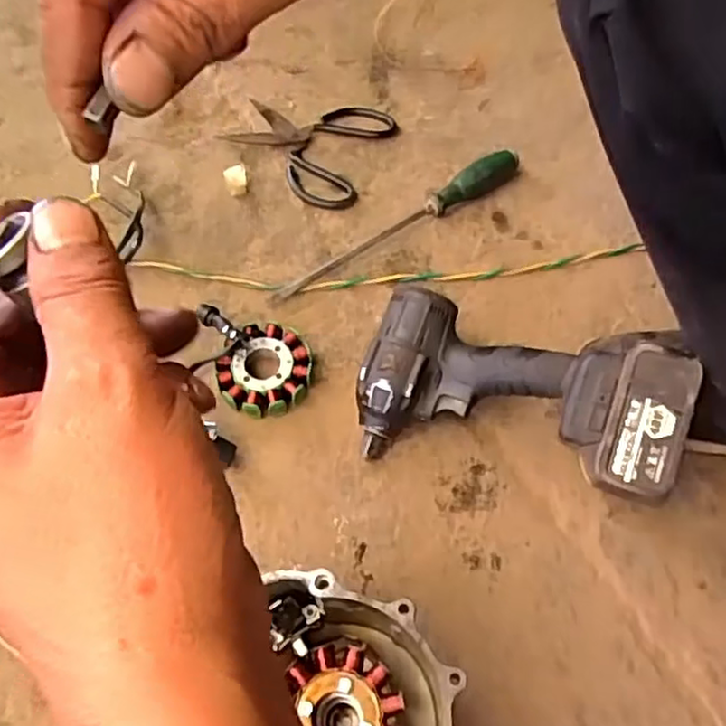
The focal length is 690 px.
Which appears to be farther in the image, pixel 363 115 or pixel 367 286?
pixel 363 115

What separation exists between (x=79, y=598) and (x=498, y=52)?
34.20 inches

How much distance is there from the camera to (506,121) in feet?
2.605

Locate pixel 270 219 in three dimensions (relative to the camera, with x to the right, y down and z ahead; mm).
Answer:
(-97, -152, 715)

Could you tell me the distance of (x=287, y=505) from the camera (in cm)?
56.8

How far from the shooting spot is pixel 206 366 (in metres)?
0.607

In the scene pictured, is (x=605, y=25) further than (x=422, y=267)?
No

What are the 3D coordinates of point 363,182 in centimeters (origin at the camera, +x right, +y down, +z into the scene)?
(0.0, -20.0, 75.3)

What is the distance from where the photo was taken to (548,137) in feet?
2.578

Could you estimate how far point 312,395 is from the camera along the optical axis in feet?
2.014

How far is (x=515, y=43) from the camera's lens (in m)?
0.867

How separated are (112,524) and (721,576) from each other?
526 mm

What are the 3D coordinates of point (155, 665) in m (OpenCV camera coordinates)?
(-0.043, 0.062, 0.142)

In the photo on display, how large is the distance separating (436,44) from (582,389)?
55.7 cm

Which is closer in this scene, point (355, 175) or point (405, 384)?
point (405, 384)

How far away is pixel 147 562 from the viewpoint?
0.481 feet

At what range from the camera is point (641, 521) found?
1.832 ft

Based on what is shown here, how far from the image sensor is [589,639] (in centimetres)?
51.4

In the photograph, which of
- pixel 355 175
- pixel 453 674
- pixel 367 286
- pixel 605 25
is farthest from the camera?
pixel 355 175

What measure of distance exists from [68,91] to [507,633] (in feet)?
1.541

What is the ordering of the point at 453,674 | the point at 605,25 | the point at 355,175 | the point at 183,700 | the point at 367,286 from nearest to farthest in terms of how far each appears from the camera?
1. the point at 183,700
2. the point at 605,25
3. the point at 453,674
4. the point at 367,286
5. the point at 355,175

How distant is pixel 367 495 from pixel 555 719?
206mm

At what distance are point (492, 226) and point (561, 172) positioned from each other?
121 millimetres
